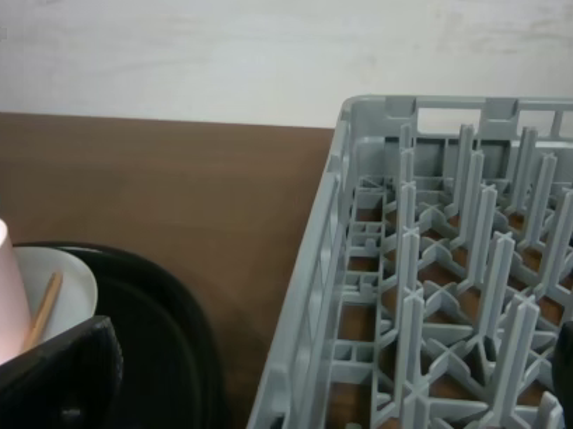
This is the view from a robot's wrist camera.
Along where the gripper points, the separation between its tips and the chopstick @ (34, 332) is 16 cm.
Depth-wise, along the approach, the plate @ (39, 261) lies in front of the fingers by 23 cm.
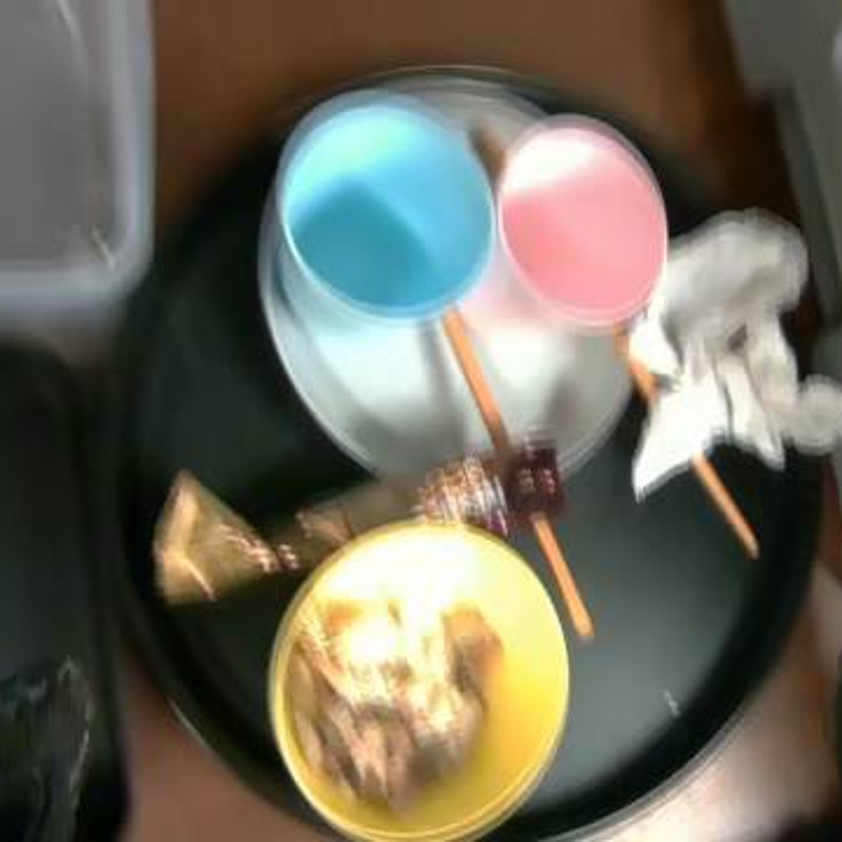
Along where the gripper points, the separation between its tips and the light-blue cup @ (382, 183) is 23 cm.
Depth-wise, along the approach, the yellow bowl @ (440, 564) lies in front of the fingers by 19 cm.
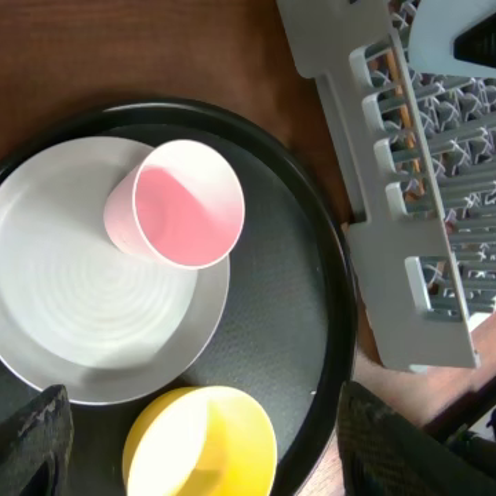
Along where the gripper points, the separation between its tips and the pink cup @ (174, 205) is 24 cm.
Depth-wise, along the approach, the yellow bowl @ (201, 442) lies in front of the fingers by 19 cm.
